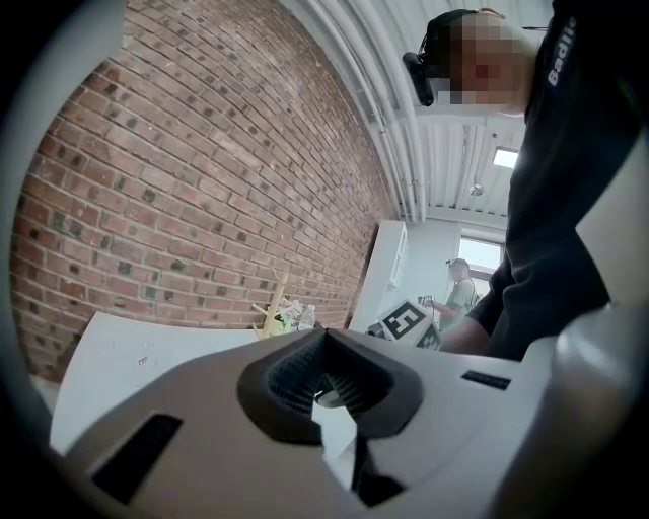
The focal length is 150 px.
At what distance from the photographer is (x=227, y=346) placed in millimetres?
464

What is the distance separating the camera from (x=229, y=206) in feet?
1.68

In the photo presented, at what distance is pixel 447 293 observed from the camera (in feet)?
6.90

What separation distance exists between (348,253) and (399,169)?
1.31 metres

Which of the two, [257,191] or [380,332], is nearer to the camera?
[380,332]

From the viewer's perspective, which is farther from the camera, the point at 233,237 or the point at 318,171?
the point at 318,171

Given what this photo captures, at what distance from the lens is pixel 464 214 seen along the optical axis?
2.23 m

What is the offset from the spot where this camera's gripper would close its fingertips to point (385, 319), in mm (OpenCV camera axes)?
(85, 45, 109)

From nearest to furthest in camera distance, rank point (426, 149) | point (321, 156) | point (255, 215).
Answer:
point (255, 215), point (321, 156), point (426, 149)

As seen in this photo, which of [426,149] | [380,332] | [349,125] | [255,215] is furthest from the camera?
[426,149]

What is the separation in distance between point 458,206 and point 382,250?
7.055 ft

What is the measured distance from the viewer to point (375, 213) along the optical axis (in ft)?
5.56

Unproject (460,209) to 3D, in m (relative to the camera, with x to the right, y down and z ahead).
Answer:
(2.568, -0.903, 2.287)

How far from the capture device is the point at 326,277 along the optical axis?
1121 millimetres

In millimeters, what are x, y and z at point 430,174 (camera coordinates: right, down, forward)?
(1577, -1236, 1883)

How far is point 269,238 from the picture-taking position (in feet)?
2.25

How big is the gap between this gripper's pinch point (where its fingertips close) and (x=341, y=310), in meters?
1.42

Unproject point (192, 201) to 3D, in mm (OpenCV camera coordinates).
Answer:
(-448, -187, 402)

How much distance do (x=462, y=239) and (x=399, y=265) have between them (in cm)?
190.4

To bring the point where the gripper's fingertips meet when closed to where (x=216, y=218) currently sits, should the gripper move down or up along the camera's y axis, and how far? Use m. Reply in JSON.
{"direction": "up", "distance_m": 0.194}

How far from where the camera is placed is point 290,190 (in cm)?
72.2

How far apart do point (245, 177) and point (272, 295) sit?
56.7 centimetres

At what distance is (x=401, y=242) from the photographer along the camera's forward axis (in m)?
1.60

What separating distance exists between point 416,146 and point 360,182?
0.73m

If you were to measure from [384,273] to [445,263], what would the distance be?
1.64 metres

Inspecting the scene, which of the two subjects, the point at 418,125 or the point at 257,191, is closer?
the point at 257,191

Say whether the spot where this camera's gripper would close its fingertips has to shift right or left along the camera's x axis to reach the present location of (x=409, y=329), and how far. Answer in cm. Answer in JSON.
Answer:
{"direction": "right", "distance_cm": 10.1}
